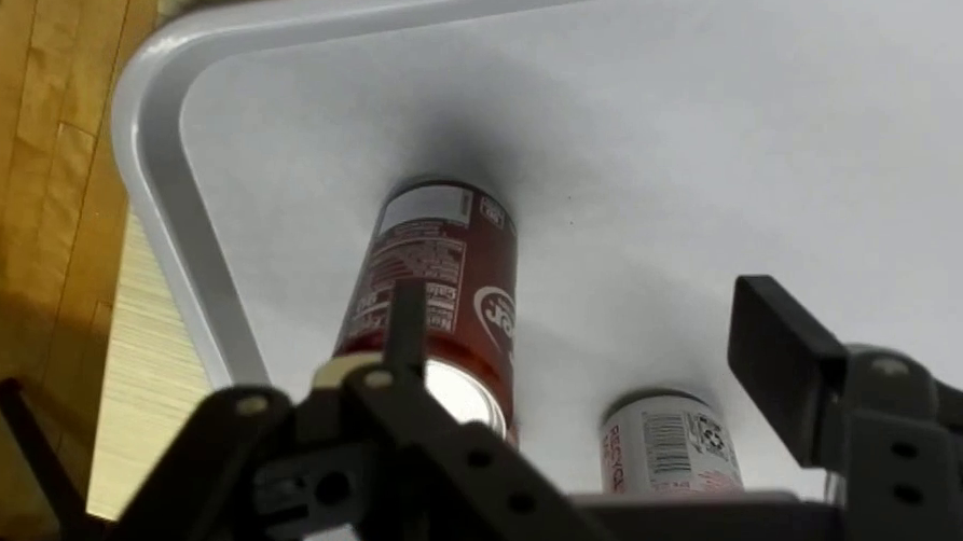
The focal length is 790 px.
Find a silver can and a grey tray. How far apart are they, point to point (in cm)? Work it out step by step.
Silver can: pixel (668, 445), depth ≈ 32.2 cm
Grey tray: pixel (797, 97), depth ≈ 26.9 cm
Gap across the image ≈ 13.5 cm
Depth gap = 32.2 − 26.9 = 5.3 cm
Distance = √(gap across the image² + depth gap²) = √(13.5² + 5.3²) = 14.5 cm
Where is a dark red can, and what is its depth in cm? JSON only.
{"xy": [442, 243], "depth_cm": 25.6}
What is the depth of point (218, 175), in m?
0.310
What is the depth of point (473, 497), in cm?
8.9
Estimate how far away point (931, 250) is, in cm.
29.3
